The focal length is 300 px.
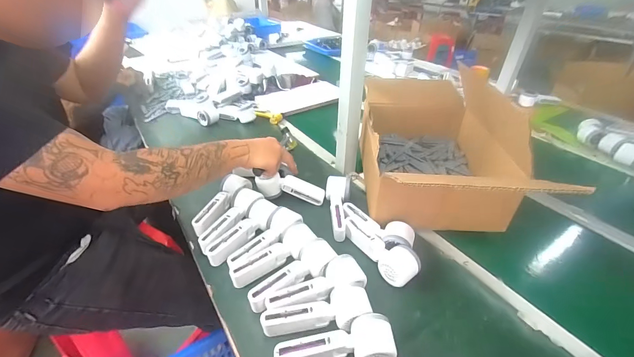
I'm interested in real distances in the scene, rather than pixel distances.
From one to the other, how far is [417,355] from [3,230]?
0.717m

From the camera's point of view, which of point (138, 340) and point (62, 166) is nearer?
point (62, 166)

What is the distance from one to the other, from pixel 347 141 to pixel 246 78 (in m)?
0.724

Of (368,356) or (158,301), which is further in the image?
(158,301)

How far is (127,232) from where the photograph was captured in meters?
0.715

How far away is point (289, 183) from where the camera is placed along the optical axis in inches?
28.04

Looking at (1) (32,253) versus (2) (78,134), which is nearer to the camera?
(2) (78,134)

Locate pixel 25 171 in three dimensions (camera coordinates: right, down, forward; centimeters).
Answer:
(-38.2, -1.0, 39.4)

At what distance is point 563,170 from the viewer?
3.214 feet

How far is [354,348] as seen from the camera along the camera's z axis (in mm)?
423

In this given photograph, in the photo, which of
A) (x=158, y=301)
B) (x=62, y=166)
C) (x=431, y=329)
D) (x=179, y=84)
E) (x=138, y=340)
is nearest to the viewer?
(x=62, y=166)

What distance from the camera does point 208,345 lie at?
2.571 feet

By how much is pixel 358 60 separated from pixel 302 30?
1.888 m

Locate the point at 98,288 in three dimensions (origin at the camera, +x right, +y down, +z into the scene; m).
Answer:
(-0.454, 0.229, 0.624)

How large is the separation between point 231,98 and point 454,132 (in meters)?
0.812

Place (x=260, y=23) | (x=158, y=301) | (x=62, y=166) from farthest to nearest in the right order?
(x=260, y=23)
(x=158, y=301)
(x=62, y=166)

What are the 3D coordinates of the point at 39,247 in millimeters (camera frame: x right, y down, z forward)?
(-528, 131, 574)

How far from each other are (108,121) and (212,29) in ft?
3.058

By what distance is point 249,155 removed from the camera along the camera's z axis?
627mm

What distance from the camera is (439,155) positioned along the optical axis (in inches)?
31.94

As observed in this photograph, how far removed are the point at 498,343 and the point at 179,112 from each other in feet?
3.686

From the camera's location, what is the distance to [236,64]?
136.7cm

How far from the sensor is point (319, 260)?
54.3cm
